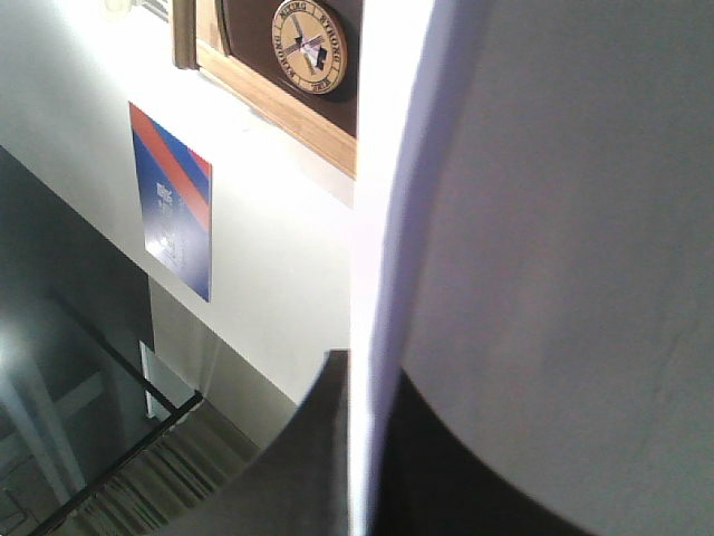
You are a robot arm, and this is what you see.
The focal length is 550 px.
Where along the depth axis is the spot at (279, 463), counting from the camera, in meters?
0.075m.
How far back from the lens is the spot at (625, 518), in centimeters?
29.6cm.
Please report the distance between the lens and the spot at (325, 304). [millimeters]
1334mm.
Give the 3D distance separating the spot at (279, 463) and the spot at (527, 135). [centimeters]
21.6cm.
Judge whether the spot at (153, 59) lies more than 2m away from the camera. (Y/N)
N.
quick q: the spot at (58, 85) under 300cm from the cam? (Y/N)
Y.
